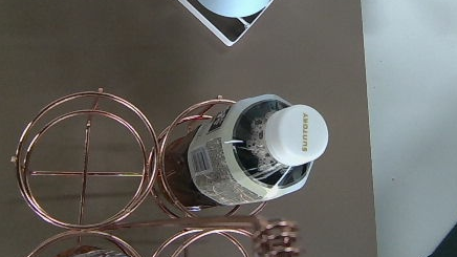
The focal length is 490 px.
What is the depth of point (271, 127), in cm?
26.7
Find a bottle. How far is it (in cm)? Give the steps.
Pixel: (253, 154)
Edges: (235, 104), (257, 201)
Span in the image = √((257 − 235)² + (201 − 104)²) = 99 px
Real span ≈ 6.2 cm
Depth = focal length × real span / span in the image = 490 × 6.2 / 99 = 30.7 cm
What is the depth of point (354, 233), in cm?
49.6
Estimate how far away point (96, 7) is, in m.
0.47
